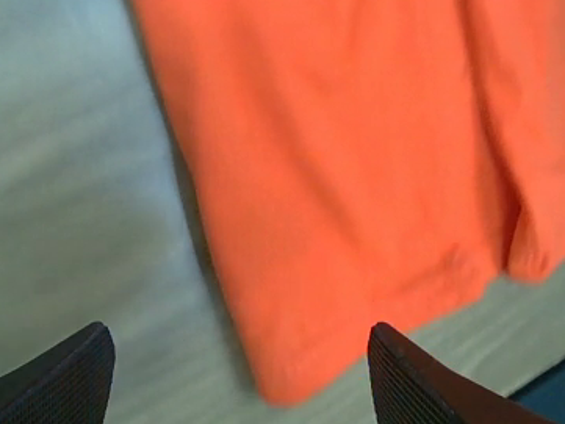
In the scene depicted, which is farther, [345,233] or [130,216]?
[345,233]

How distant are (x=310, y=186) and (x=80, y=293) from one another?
0.287 feet

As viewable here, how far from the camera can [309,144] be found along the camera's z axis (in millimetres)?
221

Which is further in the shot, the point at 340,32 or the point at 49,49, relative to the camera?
the point at 340,32

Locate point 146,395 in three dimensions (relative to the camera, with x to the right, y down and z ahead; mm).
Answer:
(-48, 65, 211)

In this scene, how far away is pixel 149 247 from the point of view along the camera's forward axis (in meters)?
0.204

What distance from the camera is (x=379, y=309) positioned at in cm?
23.8

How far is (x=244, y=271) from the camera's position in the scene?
21.0 centimetres

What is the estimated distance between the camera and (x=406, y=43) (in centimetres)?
23.3

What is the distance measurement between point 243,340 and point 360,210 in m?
0.065

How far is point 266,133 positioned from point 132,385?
0.325ft

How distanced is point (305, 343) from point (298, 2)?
0.119 metres

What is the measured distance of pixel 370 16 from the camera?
0.225 metres

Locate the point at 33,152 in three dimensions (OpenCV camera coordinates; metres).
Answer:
(-0.075, -0.018, 0.183)

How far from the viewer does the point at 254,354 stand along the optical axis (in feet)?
0.700

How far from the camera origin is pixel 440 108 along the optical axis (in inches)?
9.57

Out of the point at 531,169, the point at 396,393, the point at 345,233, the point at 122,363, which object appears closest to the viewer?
the point at 396,393

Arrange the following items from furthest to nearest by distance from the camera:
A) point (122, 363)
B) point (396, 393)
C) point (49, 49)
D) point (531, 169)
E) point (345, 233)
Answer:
1. point (531, 169)
2. point (345, 233)
3. point (122, 363)
4. point (49, 49)
5. point (396, 393)

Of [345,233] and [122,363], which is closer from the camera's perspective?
[122,363]

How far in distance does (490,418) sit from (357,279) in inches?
5.84

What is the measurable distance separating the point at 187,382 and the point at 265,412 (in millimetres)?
37

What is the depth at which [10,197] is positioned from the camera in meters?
0.182

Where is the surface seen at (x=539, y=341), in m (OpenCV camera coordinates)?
(0.126, 0.064, 0.299)
